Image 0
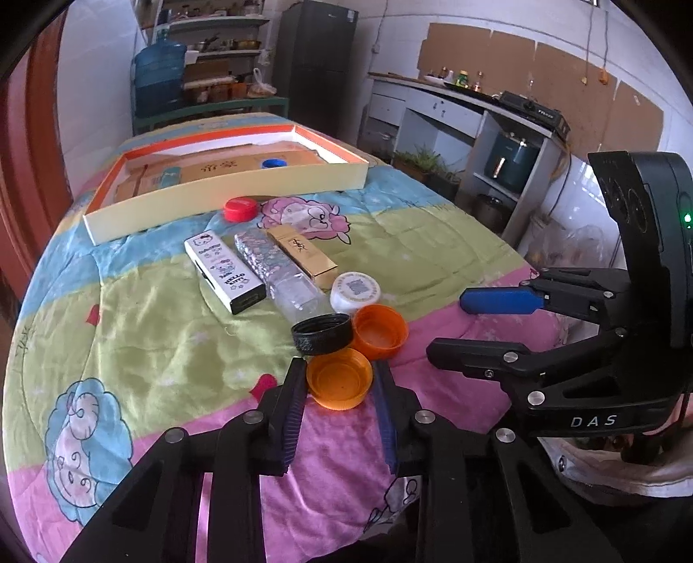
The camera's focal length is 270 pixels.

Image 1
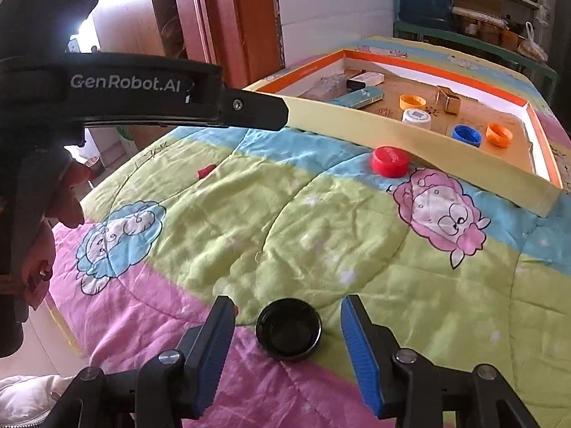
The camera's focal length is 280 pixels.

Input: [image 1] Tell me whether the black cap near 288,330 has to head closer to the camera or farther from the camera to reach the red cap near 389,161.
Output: Farther
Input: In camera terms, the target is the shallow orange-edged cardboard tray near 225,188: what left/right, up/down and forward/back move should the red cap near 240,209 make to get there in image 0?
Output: 1.9 cm left, 2.3 cm up and 0.3 cm forward
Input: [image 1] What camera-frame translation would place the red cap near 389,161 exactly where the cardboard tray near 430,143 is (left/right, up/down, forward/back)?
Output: 3.4 cm right, 1.6 cm up and 0.7 cm back
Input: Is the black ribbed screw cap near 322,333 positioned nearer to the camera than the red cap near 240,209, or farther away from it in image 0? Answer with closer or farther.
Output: Closer
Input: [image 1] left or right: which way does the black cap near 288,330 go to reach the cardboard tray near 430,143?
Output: Right
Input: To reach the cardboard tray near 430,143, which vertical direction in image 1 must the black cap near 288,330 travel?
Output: Up
